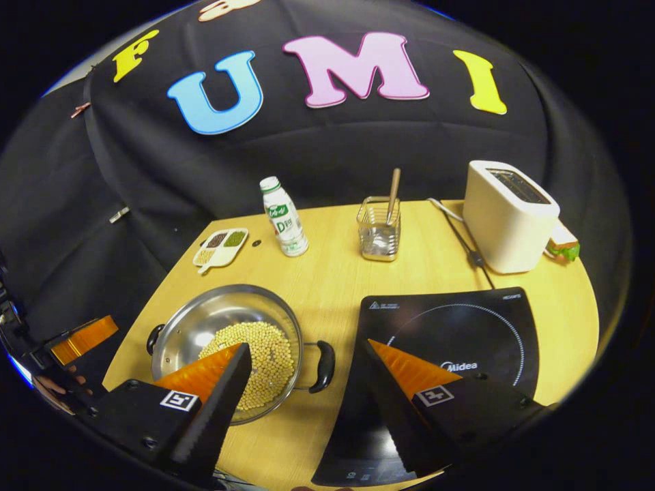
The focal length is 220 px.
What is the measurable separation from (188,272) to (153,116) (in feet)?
2.137

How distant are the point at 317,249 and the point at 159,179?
69.5cm

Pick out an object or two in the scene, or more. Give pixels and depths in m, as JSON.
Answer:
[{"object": "cooktop", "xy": [465, 334], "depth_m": 0.230}, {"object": "pot", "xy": [226, 341], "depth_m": 0.325}, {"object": "worktop", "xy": [335, 287], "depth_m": 0.419}]

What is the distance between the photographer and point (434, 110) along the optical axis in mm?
503

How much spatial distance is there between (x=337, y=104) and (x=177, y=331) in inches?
29.81

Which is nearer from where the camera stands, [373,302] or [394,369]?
[394,369]

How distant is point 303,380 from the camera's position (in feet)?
0.860

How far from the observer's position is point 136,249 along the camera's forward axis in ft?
2.562

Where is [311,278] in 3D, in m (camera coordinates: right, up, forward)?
(-0.033, -0.079, 0.453)

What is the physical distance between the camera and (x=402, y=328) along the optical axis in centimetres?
26.8

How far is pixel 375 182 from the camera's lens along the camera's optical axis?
71.4 centimetres

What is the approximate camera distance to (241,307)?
0.358 metres

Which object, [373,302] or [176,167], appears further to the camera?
[176,167]

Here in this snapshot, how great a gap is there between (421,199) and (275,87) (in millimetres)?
655

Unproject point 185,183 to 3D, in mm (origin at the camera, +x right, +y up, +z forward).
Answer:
(-529, 273, 670)

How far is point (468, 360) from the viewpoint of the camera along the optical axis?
0.199 m

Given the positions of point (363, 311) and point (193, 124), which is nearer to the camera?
point (363, 311)

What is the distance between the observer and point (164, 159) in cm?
57.7
